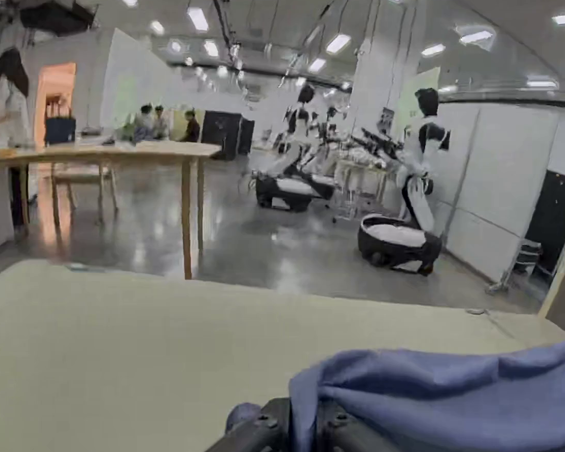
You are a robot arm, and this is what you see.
From the viewpoint, point (262, 190) is farther than point (511, 212) by approximately 1.31 metres.
Point (496, 208) and point (301, 247) sit about 1.97 metres from each other.
Point (232, 200) sits 3.85 metres from the camera.
Point (496, 208) is at a depth of 2.38 metres.
Relative to the camera, point (191, 79) sits at a depth of 7.12 metres.
The distance from the camera to point (301, 247) is 2.53 metres.
The distance between the lens and point (479, 200) is 2.59 metres.
